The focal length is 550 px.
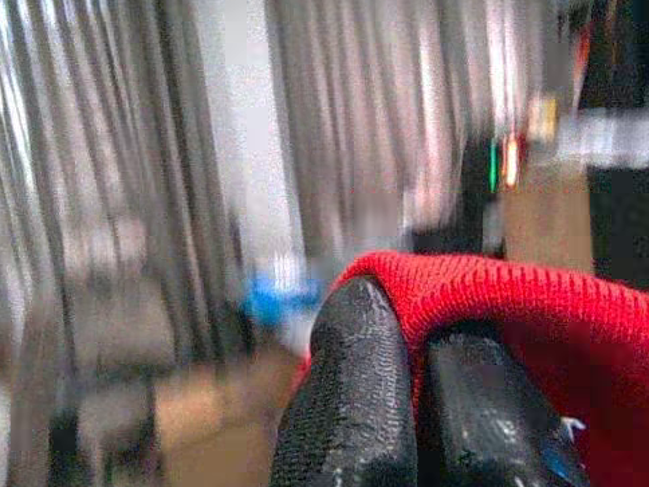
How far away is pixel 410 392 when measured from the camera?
6.3 cm

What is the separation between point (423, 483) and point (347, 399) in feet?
0.044

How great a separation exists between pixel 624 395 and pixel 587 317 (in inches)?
0.49

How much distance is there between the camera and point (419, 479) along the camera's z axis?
6.2cm

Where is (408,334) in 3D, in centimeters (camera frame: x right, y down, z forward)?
(1.1, 1.2, 6.8)

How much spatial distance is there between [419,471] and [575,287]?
0.030 m

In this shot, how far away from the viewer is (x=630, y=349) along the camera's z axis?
0.063 m

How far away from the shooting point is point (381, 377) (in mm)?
62

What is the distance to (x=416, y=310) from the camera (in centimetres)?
6.9

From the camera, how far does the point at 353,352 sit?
0.214 feet

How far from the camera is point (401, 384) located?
6.2 centimetres

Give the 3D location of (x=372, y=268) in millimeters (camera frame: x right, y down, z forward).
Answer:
(8, 4, 86)

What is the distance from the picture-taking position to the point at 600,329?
6.4 cm

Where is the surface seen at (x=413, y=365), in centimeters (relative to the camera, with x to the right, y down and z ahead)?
(1.1, 1.5, 6.8)

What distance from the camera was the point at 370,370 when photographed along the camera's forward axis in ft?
0.205
